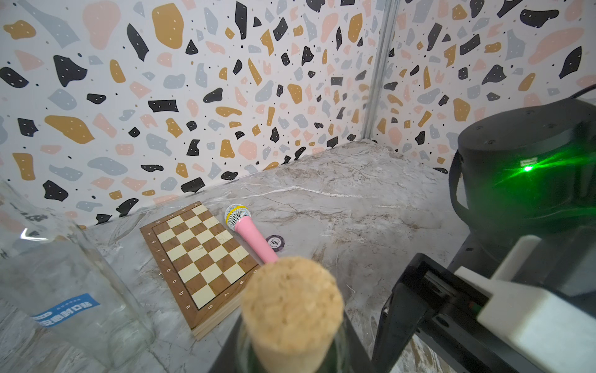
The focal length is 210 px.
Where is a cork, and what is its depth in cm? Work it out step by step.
Position in the image: (309, 323)
Edges: (241, 315), (342, 315)
Size in pixels = 342 - 241 = 101 px
Real size ≈ 3.3 cm
Distance = focal length · real size / size in pixels = 210 · 3.3 / 101 = 6.9 cm
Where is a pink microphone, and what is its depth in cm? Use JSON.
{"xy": [239, 220], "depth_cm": 40.2}
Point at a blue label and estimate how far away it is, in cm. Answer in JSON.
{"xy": [63, 311], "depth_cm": 18.2}
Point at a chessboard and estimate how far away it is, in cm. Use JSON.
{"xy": [208, 267], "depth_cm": 33.5}
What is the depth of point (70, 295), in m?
0.181
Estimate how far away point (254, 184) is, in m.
0.567
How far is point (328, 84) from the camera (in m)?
0.653
